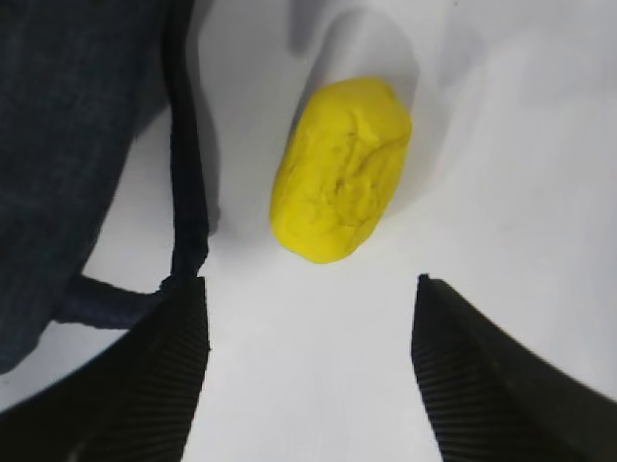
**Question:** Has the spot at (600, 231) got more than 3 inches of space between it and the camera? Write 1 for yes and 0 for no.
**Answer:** 1

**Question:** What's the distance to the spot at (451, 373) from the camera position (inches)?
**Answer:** 3.8 inches.

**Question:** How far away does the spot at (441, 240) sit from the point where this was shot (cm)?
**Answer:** 21.9 centimeters.

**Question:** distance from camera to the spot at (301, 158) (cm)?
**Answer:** 18.8 centimeters.

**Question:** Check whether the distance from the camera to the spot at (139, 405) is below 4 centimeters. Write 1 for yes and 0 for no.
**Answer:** 0

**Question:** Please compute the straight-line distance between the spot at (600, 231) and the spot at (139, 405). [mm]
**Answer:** 193 millimeters.

